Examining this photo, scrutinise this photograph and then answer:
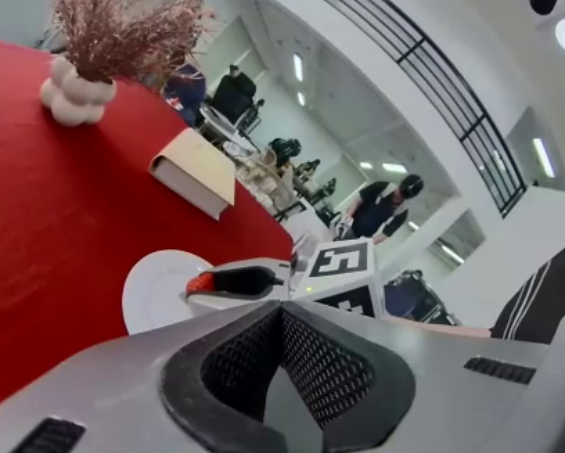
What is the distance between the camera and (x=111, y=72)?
19.3 cm

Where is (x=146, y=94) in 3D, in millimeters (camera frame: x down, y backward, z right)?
(-374, -468, -398)

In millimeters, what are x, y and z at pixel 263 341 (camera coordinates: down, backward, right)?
(55, -95, -8)

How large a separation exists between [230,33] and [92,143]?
16.146ft

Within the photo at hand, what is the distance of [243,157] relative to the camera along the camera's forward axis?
1.983 metres

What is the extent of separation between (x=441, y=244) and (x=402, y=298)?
8.161 feet

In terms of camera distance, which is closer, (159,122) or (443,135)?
(159,122)

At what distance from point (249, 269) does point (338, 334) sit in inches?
7.28

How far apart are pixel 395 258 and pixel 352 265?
334.6 cm

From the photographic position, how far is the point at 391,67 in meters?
2.208

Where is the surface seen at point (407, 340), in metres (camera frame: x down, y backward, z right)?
(0.044, -0.069, 0.047)

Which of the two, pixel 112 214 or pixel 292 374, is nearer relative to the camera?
pixel 292 374

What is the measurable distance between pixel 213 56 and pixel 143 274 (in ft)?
16.169

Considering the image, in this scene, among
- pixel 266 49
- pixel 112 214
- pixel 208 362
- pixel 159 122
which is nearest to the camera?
pixel 208 362

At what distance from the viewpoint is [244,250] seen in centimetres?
40.4

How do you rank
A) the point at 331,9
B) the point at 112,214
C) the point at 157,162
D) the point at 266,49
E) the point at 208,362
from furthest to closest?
the point at 266,49 → the point at 331,9 → the point at 157,162 → the point at 112,214 → the point at 208,362

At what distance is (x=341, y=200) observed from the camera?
14.865 feet

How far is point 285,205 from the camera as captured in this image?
6.883 feet

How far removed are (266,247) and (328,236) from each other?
1282mm

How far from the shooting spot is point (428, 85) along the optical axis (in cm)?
230.5

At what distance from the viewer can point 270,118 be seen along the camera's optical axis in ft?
14.239

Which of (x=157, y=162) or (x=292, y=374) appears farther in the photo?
(x=157, y=162)

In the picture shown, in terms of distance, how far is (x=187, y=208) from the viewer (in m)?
0.347
